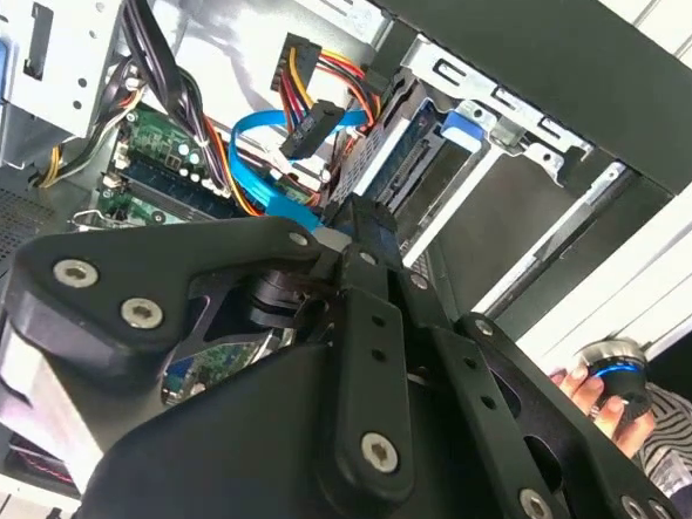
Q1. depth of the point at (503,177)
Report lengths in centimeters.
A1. About 30.5cm

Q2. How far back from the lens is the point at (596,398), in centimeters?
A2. About 44.4cm

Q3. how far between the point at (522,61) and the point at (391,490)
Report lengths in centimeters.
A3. About 14.9cm

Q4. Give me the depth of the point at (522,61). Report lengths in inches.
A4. About 6.2in

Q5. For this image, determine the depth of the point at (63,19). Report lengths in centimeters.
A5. About 16.4cm

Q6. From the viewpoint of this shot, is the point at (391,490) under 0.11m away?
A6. Yes

